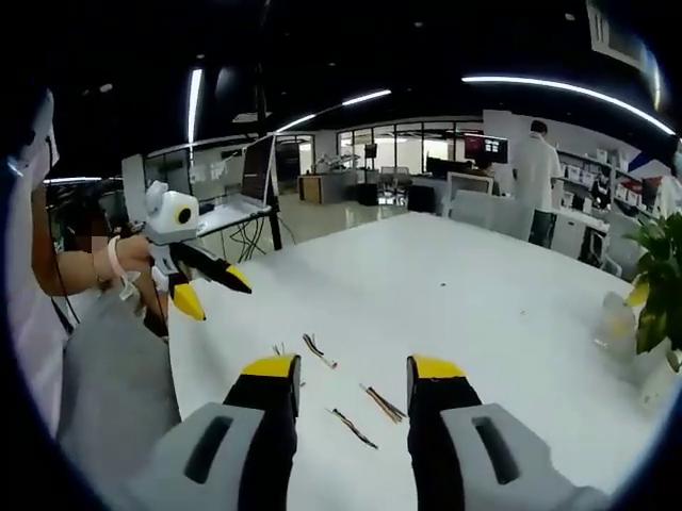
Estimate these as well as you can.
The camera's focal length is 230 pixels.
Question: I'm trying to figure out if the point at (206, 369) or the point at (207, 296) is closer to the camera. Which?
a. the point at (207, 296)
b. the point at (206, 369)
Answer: b

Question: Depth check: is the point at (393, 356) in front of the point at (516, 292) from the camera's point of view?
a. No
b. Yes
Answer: b

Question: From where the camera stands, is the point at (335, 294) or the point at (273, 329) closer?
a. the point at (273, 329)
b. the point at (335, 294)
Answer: a

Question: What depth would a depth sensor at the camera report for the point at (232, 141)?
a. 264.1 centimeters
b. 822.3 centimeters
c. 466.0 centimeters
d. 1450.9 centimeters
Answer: c

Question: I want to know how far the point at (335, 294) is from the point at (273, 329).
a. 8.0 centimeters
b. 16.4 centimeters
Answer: b

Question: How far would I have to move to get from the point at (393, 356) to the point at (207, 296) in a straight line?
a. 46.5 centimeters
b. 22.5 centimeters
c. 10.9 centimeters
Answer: a

